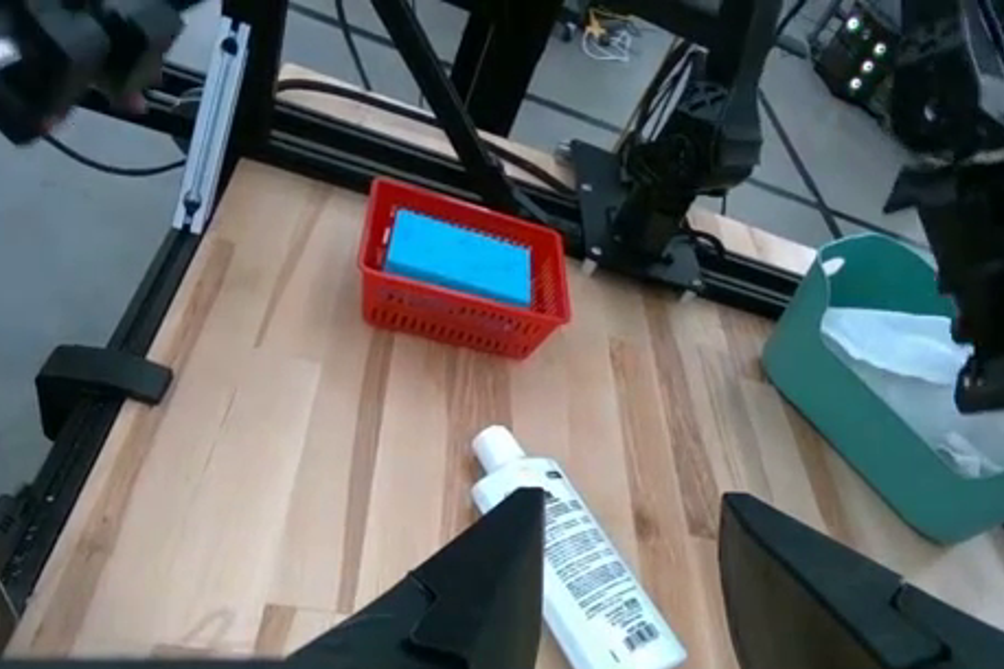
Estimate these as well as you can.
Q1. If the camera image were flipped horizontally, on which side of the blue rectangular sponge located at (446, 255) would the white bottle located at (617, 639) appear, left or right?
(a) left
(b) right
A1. a

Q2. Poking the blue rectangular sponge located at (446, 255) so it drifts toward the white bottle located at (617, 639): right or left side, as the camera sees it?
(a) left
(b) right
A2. a

